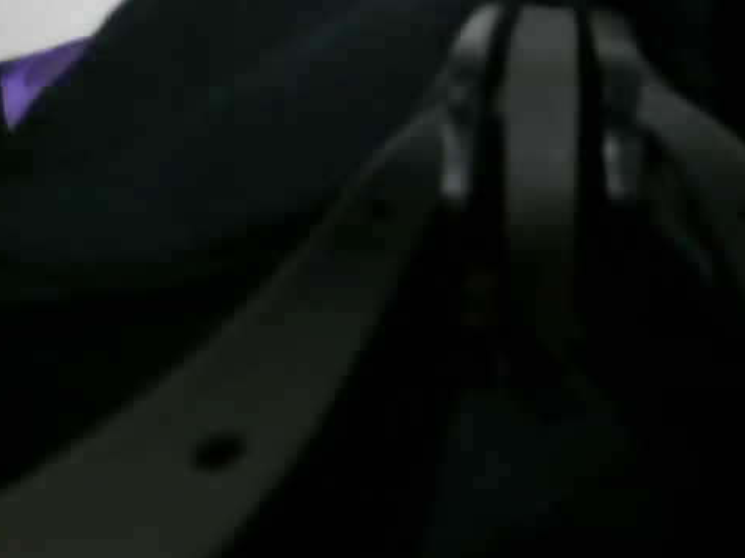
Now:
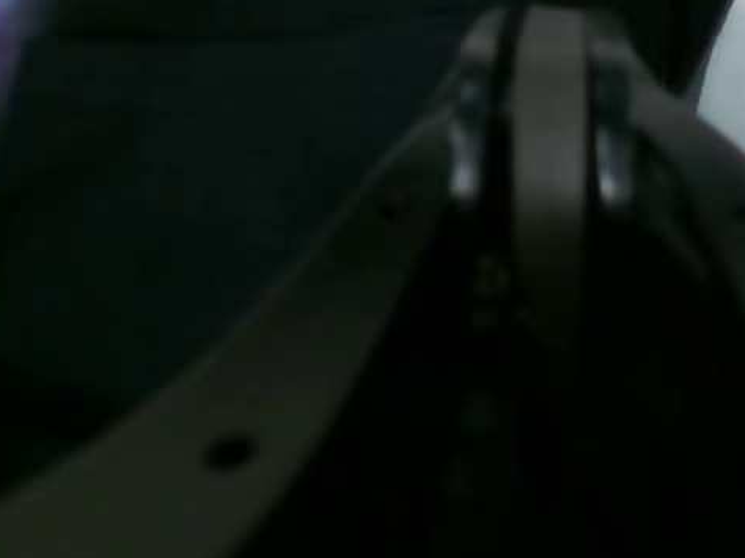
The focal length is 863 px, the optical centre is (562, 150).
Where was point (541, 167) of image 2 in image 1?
moved
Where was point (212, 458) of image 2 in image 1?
on the gripper
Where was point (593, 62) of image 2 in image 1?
on the gripper
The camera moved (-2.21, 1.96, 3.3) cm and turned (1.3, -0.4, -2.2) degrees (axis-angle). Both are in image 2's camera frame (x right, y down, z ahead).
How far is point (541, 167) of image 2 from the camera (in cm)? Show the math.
In image 1: it moved, so can't triangulate
Depth ≈ 9.5 cm
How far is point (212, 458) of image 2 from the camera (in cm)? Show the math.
In image 1: it moves with the camera, so can't triangulate
Depth ≈ 5.9 cm
